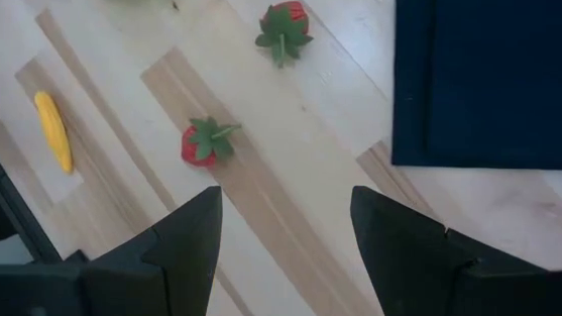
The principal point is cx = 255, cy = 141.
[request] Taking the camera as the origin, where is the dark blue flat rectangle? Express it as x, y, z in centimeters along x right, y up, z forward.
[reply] (14.8, 4.7, 21.5)
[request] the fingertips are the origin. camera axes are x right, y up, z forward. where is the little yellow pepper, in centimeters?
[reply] (-17.1, 2.5, 14.8)
